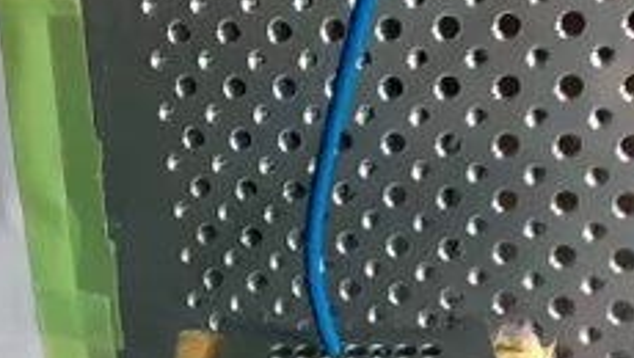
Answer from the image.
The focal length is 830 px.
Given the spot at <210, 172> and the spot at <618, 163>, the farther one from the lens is the spot at <210, 172>.
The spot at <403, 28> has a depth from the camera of 28 cm.
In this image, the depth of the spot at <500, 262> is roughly 30 cm.
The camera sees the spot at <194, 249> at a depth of 34 cm.
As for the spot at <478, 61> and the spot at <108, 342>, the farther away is the spot at <108, 342>.
